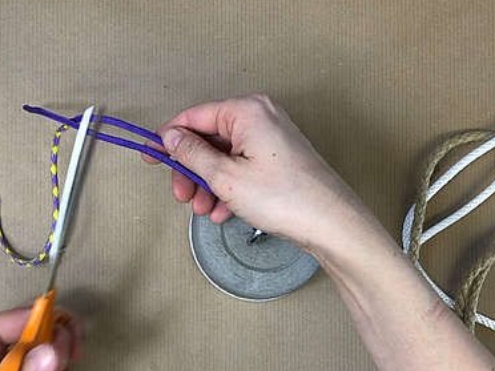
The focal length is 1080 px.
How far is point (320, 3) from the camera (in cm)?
85.7
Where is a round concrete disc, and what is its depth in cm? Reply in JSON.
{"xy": [248, 259], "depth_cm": 82.4}
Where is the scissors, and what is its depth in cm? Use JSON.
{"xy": [45, 301], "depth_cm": 71.1}
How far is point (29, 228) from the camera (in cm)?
82.1
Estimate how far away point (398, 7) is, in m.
0.863
